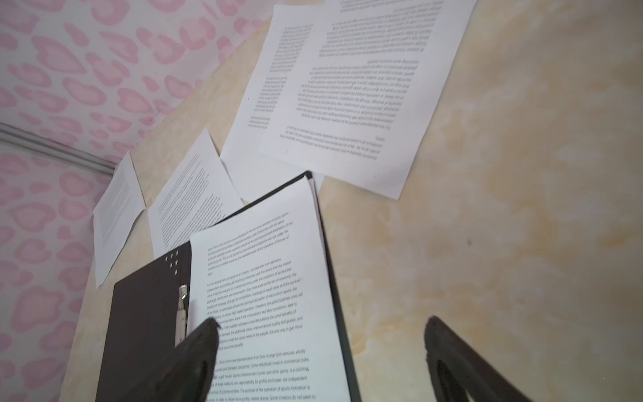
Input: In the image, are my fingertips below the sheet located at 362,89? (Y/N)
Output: Y.
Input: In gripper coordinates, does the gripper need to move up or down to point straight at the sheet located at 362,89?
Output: Go up.
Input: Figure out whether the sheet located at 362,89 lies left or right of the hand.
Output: That's right.
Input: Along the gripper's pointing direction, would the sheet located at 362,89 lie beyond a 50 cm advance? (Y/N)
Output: N
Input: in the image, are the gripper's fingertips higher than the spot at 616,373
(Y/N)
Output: Y.
